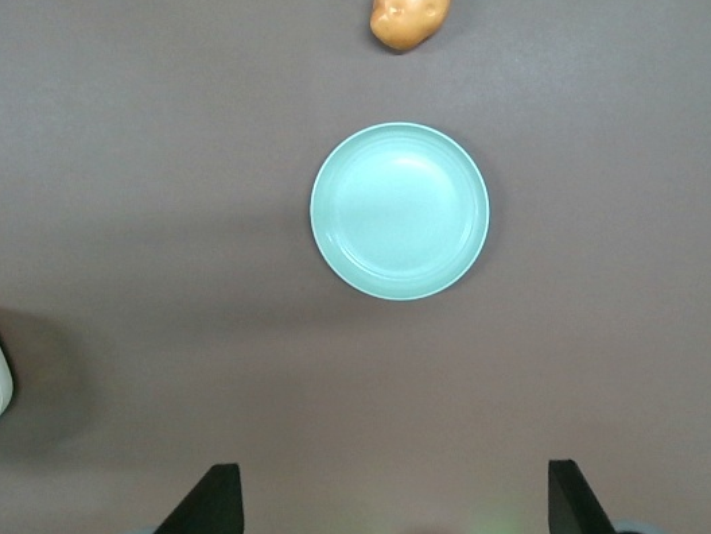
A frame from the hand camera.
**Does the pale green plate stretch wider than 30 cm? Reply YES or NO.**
NO

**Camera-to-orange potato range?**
49.2 cm

